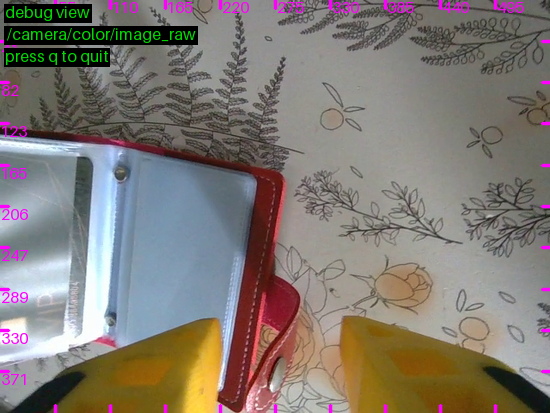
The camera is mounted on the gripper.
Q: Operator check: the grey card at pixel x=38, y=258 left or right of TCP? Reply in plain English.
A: To line up with the grey card at pixel x=38, y=258, the gripper must shift left.
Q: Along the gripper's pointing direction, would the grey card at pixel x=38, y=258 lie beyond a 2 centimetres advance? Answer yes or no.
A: yes
